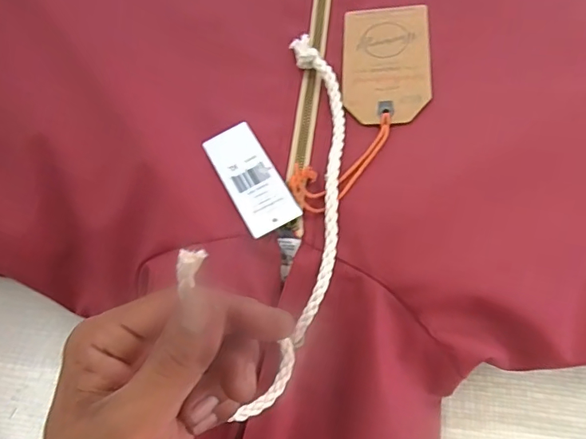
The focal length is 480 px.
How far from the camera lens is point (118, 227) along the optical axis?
28.3cm

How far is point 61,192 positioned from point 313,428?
212 millimetres

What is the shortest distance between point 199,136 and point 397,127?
0.424 ft

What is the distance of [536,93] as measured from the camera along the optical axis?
30.8 centimetres

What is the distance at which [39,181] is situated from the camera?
29.0cm

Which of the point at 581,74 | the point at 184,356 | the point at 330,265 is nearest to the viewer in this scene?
the point at 184,356

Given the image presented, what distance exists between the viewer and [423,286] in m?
0.280

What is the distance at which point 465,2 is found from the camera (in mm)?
349

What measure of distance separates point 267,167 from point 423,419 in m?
0.192

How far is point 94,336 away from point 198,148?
157mm

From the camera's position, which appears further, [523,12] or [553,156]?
[523,12]

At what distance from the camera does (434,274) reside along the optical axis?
0.920 ft

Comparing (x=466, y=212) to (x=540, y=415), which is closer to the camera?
(x=466, y=212)

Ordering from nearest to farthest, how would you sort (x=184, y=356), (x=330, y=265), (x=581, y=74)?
(x=184, y=356) → (x=330, y=265) → (x=581, y=74)

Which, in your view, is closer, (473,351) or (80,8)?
(473,351)

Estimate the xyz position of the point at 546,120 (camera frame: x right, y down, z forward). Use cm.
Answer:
(15.5, -6.0, 29.9)

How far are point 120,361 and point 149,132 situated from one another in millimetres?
160

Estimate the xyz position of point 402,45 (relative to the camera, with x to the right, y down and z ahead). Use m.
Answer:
(0.076, -0.119, 0.342)

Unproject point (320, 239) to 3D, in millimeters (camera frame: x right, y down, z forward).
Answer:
(16, 13, 289)

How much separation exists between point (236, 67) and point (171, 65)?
0.045m

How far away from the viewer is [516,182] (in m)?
0.286

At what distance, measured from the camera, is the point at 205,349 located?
0.176m

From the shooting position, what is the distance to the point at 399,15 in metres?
0.354
